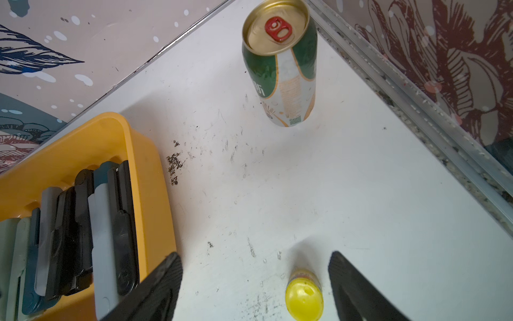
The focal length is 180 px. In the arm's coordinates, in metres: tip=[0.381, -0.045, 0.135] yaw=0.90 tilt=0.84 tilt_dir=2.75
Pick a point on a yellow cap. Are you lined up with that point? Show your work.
Yellow cap: at (303, 295)
Spot straight below the gripper: (288, 242)
Error right in the picture ≈ 0.016 m
Error up in the picture ≈ -0.038 m
Picture right, in the arm's axes = (cos(yaw), sin(yaw)) = (cos(0.90), sin(0.90)) = (0.622, 0.783)
Picture up, in the arm's axes = (-sin(yaw), cos(yaw)) = (-0.783, 0.622)
Move = error right × picture right + error up × picture up = 0.016 × (0.622, 0.783) + (-0.038) × (-0.783, 0.622) = (0.040, -0.011) m
New position = tip + move = (0.381, -0.045) + (0.040, -0.011) = (0.421, -0.056) m
Length of the move = √(0.040² + (-0.011)²) = 0.041 m
Lined up (within 0.02 m)? 0.041 ≥ 0.02, so no
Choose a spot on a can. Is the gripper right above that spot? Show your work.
Can: at (278, 28)
Spot straight below the gripper: (288, 242)
Error right in the picture ≈ 0.017 m (measured in the arm's xy plane; from this camera angle, the point appears left of the landing spot)
Error up in the picture ≈ 0.152 m
Picture right, in the arm's axes = (cos(yaw), sin(yaw)) = (cos(0.90), sin(0.90)) = (0.622, 0.783)
Picture up, in the arm's axes = (-sin(yaw), cos(yaw)) = (-0.783, 0.622)
Move = error right × picture right + error up × picture up = 0.017 × (0.622, 0.783) + 0.152 × (-0.783, 0.622) = (-0.108, 0.108) m
New position = tip + move = (0.381, -0.045) + (-0.108, 0.108) = (0.273, 0.063) m
Length of the move = √((-0.108)² + 0.108²) = 0.153 m
Lined up (within 0.02 m)? 0.153 ≥ 0.02, so no
